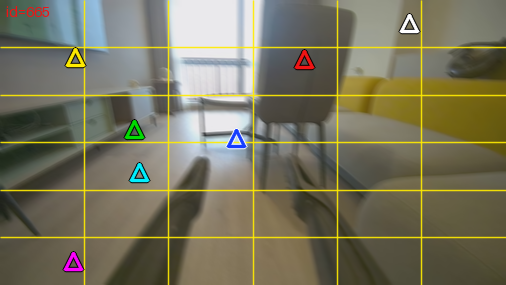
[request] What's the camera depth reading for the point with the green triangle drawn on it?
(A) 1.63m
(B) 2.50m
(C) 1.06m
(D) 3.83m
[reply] B
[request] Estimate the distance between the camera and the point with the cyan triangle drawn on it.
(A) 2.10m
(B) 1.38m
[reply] B
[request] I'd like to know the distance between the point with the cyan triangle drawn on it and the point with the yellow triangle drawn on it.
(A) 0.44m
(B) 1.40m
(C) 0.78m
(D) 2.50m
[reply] B
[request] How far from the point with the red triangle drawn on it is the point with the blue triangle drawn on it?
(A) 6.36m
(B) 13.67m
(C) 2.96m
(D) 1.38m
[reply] D
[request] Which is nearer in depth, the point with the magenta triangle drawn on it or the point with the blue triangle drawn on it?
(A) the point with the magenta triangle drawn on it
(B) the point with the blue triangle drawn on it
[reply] A
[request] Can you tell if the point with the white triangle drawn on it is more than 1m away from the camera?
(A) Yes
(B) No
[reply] A
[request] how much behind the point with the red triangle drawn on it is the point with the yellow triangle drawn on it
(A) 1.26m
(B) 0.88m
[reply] B
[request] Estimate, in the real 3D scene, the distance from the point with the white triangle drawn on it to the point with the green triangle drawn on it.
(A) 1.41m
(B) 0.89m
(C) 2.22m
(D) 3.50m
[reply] D
